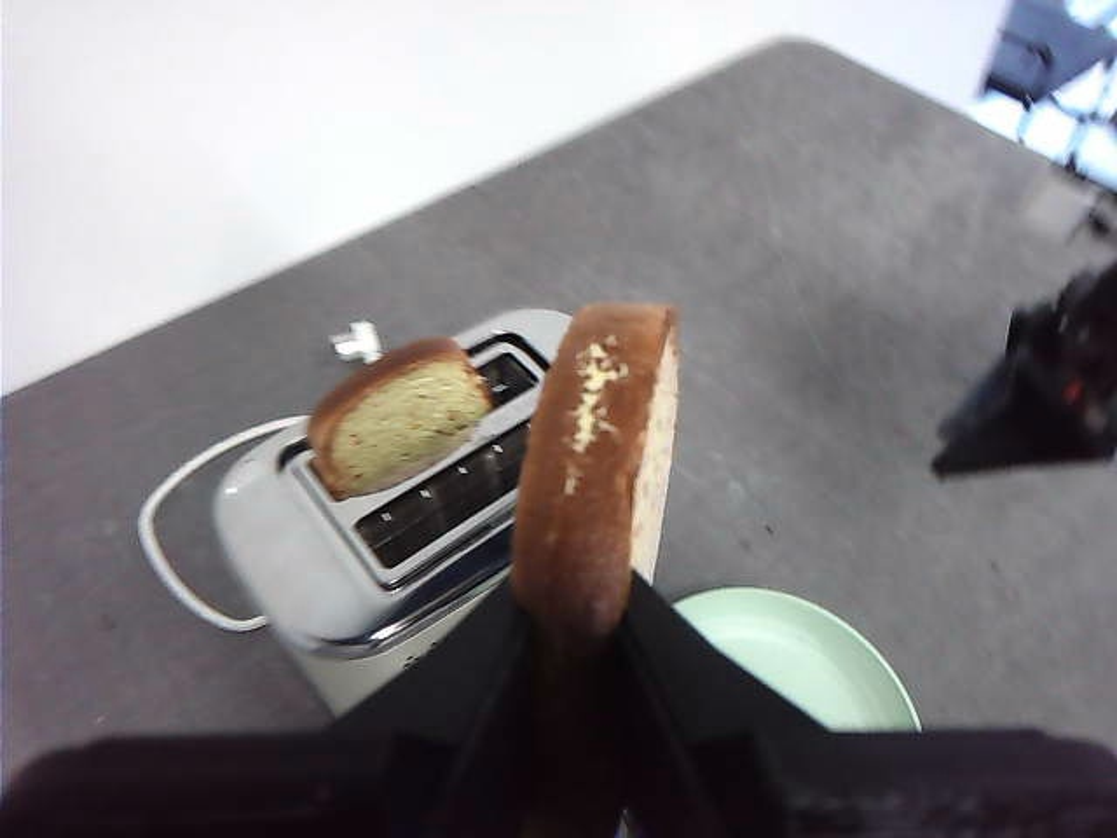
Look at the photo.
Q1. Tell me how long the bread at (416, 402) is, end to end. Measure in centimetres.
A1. Roughly 10.4 centimetres

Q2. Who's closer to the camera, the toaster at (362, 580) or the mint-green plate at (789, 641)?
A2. The toaster

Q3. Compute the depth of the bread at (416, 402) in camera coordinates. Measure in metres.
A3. Roughly 0.442 metres

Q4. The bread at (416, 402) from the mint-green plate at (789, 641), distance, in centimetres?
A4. Roughly 30.7 centimetres

